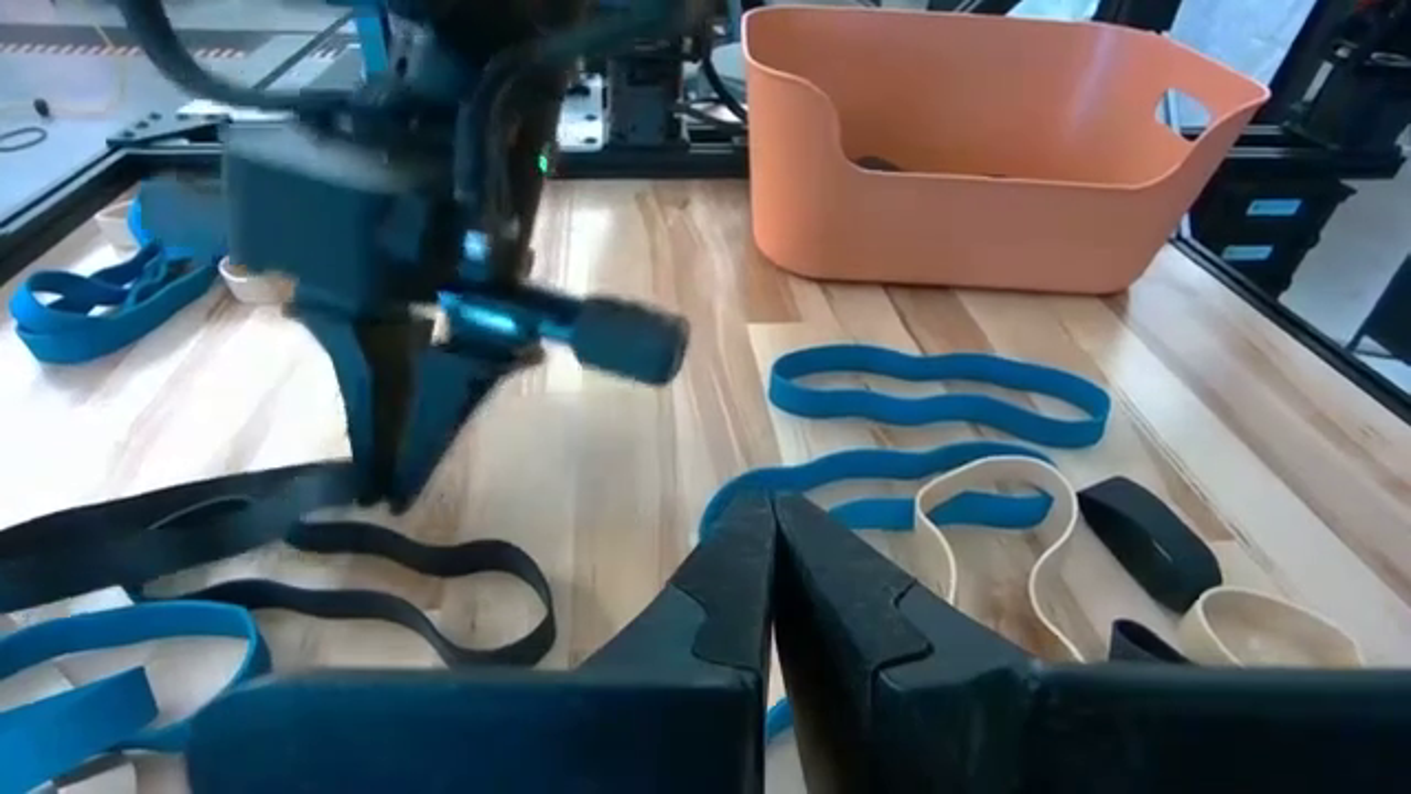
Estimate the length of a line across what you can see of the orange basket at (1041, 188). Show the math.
Physical span ~ 25.3 cm
Opposite edges: (751, 138), (1217, 164)
Span in pixels = sqrt((1217 - 751)**2 + (164 - 138)**2) = 467 px
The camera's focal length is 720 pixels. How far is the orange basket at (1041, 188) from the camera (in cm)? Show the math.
Depth = focal length * physical span / span in pixels = 720 * 25.3 / 467 = 39.0 cm
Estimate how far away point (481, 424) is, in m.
0.320
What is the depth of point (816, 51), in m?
0.494
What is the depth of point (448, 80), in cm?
20.8
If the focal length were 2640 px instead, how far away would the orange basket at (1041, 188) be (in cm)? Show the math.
Depth = focal length * physical span / span in pixels = 2640 * 25.3 / 467 = 143.0 cm
